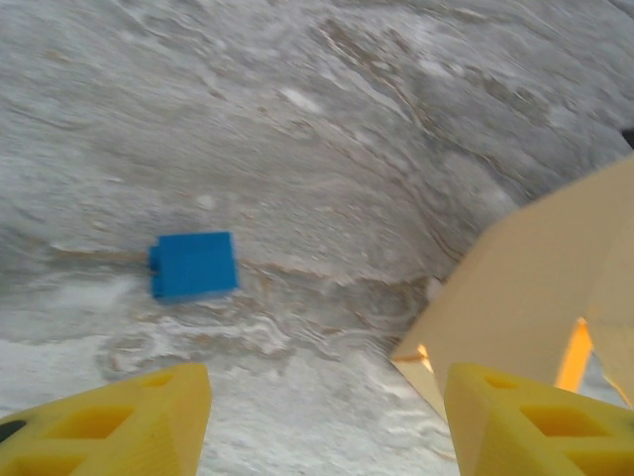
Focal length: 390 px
1. What's the camera's distance to the small blue block in inches? Answer in JSON.
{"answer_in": 7.9}
2. Which way is the small blue block from the gripper, left or right? Answer in JSON.
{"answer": "left"}
